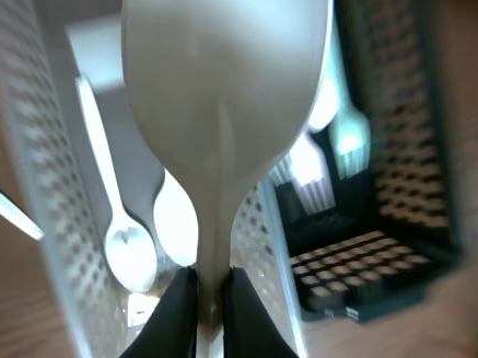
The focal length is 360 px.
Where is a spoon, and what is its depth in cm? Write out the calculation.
Position in the image: (129, 246)
Endpoints: (88, 83), (140, 292)
Size in the image = sqrt((140 - 88)**2 + (292 - 83)**2) = 215 px
True size ~ 16.7 cm
Distance from the camera = focal length * true size / size in the image = 360 * 16.7 / 215 = 28.0 cm
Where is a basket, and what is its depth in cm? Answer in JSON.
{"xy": [374, 247], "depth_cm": 26.8}
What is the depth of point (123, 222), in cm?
26.8
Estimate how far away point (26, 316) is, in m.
0.273
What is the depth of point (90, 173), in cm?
27.0
